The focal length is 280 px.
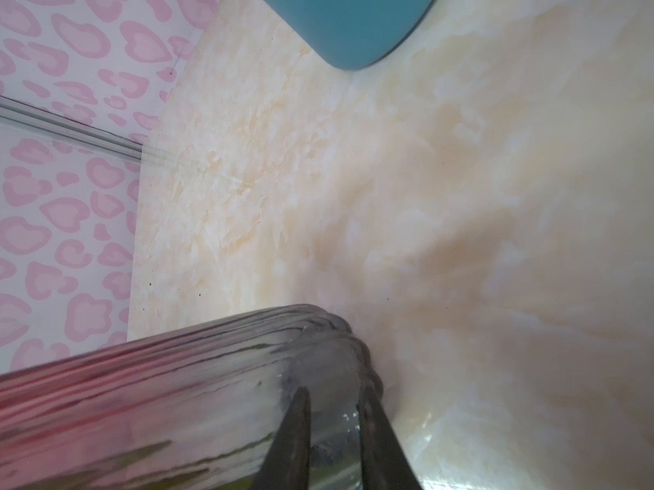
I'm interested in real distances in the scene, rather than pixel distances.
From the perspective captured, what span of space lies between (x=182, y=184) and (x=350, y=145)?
1.070ft

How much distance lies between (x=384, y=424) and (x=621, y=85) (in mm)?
130

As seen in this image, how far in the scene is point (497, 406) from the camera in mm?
106

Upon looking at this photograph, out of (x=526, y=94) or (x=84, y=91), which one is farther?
(x=84, y=91)

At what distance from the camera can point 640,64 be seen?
0.089 m

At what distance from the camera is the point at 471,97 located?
128 mm

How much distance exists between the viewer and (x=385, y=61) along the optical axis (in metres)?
0.167

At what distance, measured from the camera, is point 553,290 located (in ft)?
0.323

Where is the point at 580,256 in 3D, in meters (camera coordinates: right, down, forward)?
(0.089, 0.004, 0.094)

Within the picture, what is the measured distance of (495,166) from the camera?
0.384 ft

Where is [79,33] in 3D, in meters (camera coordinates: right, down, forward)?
(-0.401, -0.322, 0.453)

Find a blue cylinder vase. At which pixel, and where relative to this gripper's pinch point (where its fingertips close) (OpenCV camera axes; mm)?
(358, 33), offset (16, -157, 53)

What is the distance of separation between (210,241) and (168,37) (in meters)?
0.385

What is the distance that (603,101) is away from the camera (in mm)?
95

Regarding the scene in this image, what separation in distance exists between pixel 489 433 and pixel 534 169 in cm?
10.0

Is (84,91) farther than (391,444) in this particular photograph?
Yes

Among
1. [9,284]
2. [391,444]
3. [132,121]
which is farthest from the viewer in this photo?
[132,121]

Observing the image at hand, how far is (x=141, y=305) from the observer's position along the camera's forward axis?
497 millimetres
